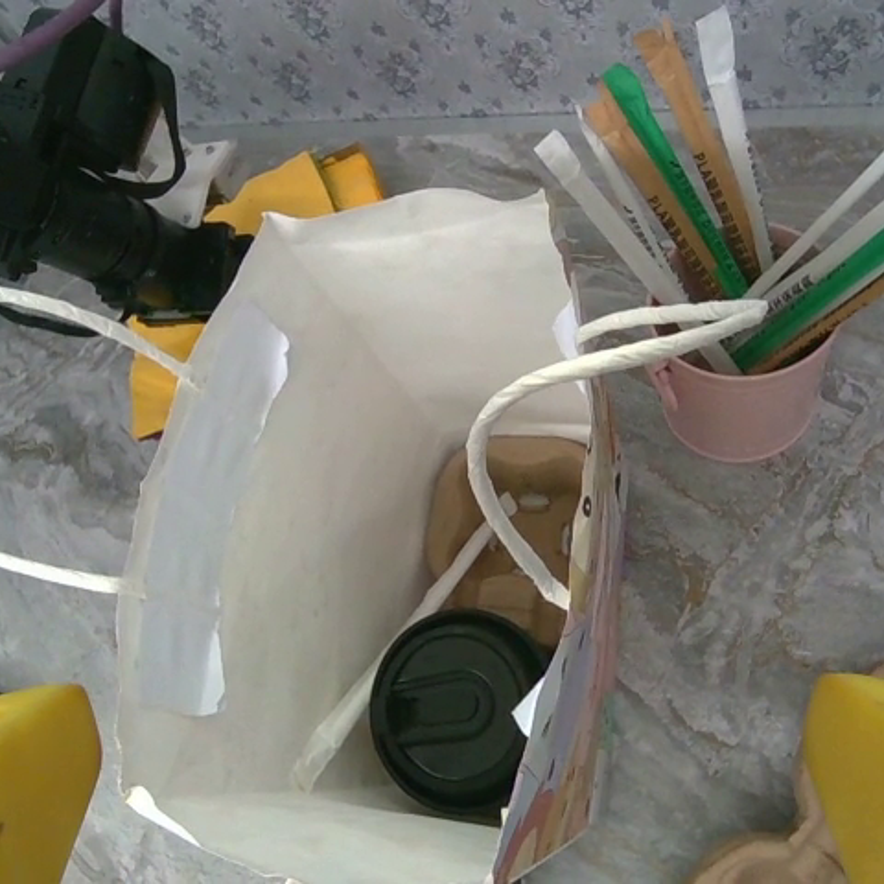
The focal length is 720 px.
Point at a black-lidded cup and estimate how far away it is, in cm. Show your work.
Pixel: (457, 709)
Edges: (423, 803), (478, 610)
Apparent span = √((478 - 423)² + (803 - 610)²) = 201 px
Actual span ≈ 8.7 cm
Depth = focal length × actual span / apparent span = 720 × 8.7 / 201 = 31.2 cm
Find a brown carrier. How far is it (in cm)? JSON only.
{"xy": [546, 468], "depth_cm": 44.7}
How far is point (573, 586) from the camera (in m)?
0.186
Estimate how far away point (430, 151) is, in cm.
63.7
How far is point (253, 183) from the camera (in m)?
0.598
